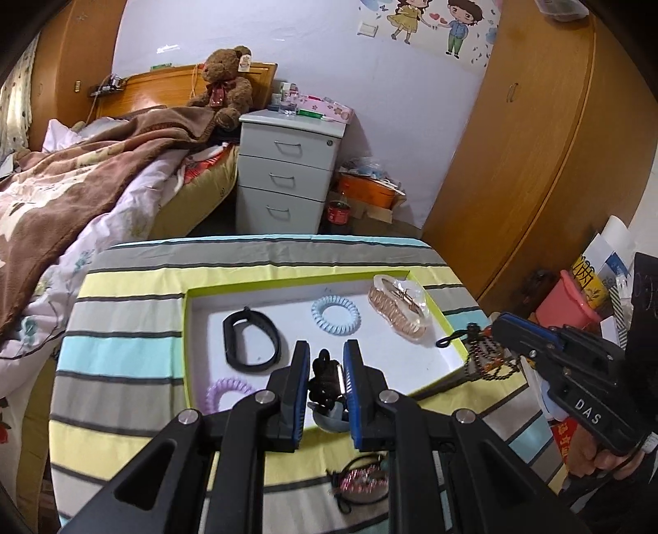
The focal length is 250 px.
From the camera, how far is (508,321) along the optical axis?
14.0cm

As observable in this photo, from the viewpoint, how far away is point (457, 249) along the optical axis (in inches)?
38.70

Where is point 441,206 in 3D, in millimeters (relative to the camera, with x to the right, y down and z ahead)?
(638, -421, 1236)

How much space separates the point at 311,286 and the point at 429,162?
1.317m

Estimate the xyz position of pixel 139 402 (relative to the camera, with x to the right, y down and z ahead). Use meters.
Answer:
(-0.164, 0.106, 0.160)

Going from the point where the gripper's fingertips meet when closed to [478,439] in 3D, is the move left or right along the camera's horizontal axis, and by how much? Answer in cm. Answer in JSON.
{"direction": "right", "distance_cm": 4.5}

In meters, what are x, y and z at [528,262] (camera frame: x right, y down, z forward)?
(0.664, -0.067, 0.630)

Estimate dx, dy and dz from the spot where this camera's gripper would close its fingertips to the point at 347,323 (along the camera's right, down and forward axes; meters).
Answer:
(0.025, 0.011, 0.145)

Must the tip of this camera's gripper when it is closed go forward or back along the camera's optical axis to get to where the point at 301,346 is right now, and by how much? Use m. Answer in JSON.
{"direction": "back", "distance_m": 0.018}

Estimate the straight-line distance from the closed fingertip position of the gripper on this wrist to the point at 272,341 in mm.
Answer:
125

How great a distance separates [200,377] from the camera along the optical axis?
19.4cm

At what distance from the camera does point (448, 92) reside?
37.13 inches

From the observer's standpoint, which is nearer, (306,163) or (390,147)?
(306,163)

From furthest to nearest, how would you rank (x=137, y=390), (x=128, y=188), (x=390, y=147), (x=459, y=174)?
(x=390, y=147)
(x=459, y=174)
(x=128, y=188)
(x=137, y=390)

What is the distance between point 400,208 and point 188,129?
4.000ft

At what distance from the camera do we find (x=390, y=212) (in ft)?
3.967

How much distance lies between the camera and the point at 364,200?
1.199m

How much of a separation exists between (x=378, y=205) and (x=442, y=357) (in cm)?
106.0

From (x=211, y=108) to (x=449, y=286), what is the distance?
1148 mm

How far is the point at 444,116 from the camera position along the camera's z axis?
1.042 meters

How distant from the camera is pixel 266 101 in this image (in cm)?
100.7

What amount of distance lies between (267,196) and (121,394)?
96.3 centimetres

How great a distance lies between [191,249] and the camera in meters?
0.311

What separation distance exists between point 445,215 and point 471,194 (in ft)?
0.864

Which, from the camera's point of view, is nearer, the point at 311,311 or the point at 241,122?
the point at 311,311

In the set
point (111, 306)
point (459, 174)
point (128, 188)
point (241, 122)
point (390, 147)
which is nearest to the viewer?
point (111, 306)

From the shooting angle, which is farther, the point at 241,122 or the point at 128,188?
the point at 241,122
